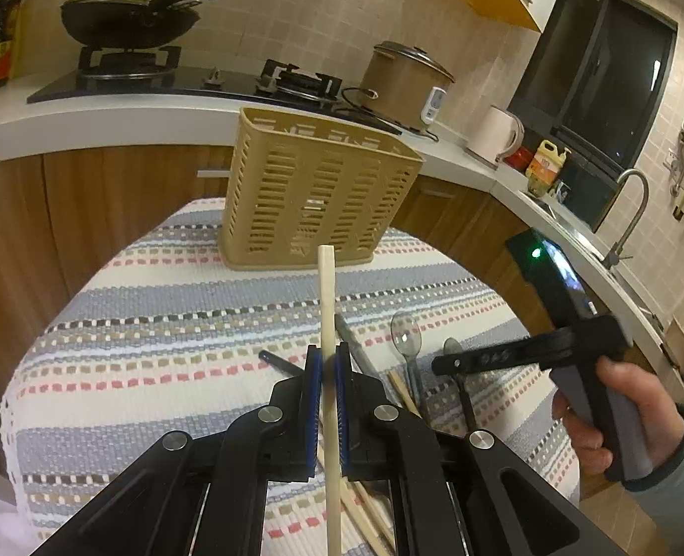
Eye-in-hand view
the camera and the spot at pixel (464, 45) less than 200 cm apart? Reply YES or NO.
YES.
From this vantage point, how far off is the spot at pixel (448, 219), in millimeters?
Somewhere near 865 mm.
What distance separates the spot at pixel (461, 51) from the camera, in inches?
Its depth is about 42.0 in.
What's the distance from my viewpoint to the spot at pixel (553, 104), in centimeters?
Estimated at 109.2 cm.
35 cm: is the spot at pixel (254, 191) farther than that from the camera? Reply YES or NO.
NO.
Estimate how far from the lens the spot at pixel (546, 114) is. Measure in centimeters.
It's 111.2 cm away.
